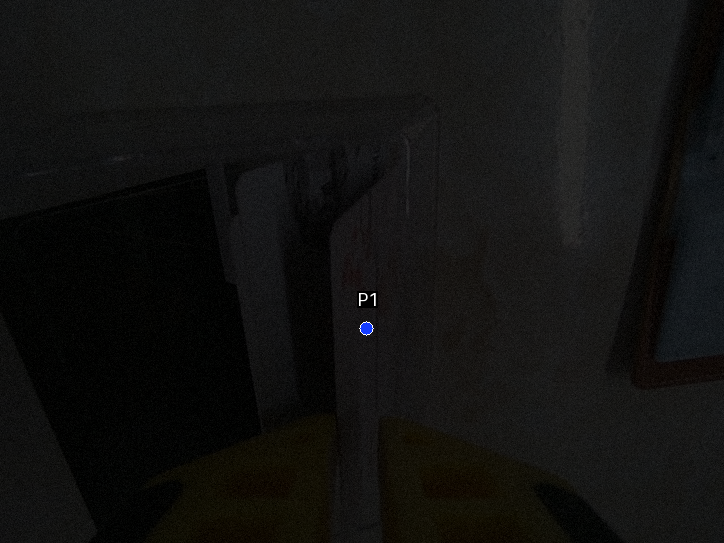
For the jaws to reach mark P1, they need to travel 0.1 cm to the right, 2.3 cm up and 0.6 cm forward.
